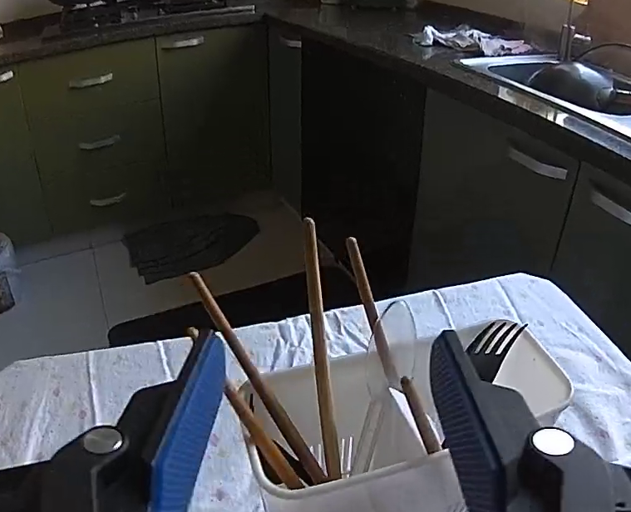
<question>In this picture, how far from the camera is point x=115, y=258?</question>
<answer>Approx. 1.79 meters</answer>
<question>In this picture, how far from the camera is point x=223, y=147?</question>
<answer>Approx. 1.87 meters</answer>
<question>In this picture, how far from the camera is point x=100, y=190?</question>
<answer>Approx. 1.73 meters</answer>
